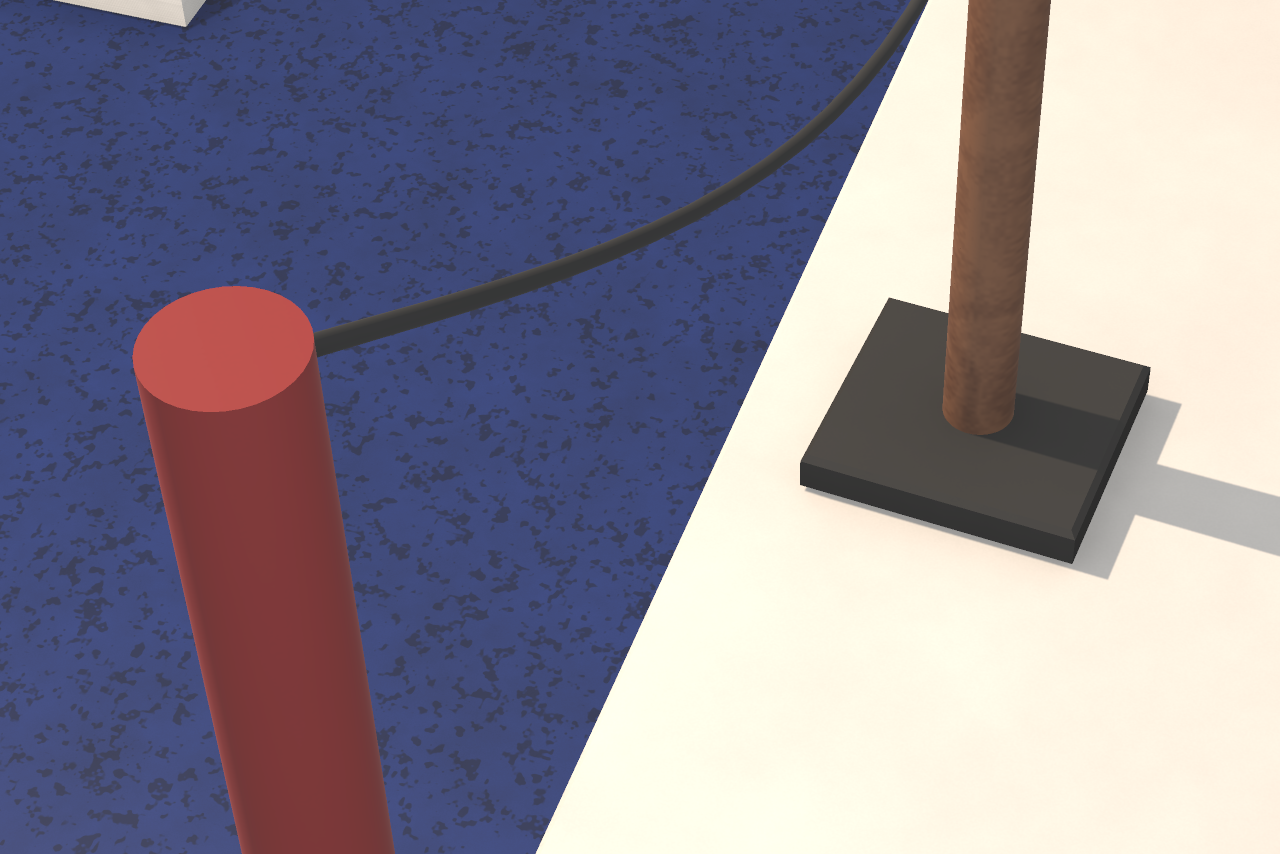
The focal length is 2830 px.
[request] The point at (1188,155) or the point at (212,654): which one is nearer the camera?
a: the point at (212,654)
b: the point at (1188,155)
[reply] a
[request] The point at (193,146) or the point at (307,853): which one is nearer the camera?
a: the point at (193,146)
b: the point at (307,853)
[reply] b
[request] The point at (993,293) or the point at (80,95): which one is nearer the camera?
a: the point at (80,95)
b: the point at (993,293)
[reply] b
